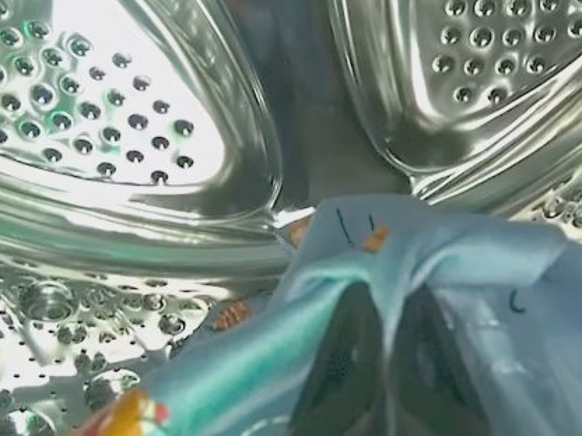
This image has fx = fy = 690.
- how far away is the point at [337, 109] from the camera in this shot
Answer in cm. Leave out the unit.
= 31.7
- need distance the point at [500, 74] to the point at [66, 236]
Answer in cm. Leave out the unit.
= 22.4
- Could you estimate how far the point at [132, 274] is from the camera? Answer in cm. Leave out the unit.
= 35.0
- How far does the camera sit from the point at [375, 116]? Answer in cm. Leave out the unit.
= 31.9
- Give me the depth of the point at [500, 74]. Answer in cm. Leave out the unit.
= 31.3
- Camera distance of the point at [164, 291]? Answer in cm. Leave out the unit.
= 34.7
